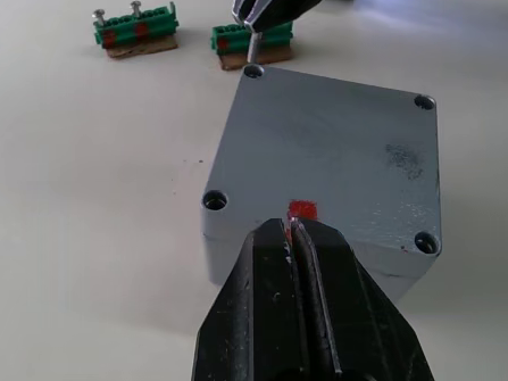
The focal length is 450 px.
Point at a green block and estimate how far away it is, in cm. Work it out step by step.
Location: (128, 29)
Edges: (96, 38), (175, 17)
Size in the image = sqrt((175 - 96)**2 + (38 - 17)**2) = 82 px
Actual size ~ 4.8 cm
Depth = focal length * actual size / size in the image = 450 * 4.8 / 82 = 26.3 cm
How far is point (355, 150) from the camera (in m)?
0.156
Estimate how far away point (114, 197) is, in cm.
20.9
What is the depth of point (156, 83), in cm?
25.3
